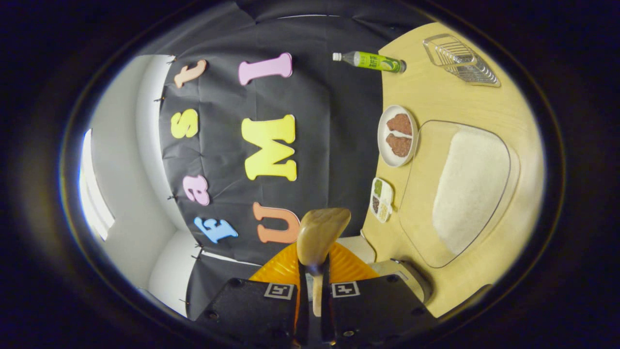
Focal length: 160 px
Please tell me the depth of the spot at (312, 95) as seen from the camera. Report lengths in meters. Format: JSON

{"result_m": 0.652}

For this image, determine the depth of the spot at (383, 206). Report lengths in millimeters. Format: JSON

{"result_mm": 543}

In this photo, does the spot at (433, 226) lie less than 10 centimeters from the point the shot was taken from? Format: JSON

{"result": false}

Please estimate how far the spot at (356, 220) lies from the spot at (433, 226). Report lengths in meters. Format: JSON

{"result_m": 0.565}

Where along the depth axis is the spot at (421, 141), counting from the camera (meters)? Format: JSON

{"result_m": 0.325}

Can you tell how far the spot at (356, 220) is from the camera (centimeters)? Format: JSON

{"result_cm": 81.4}

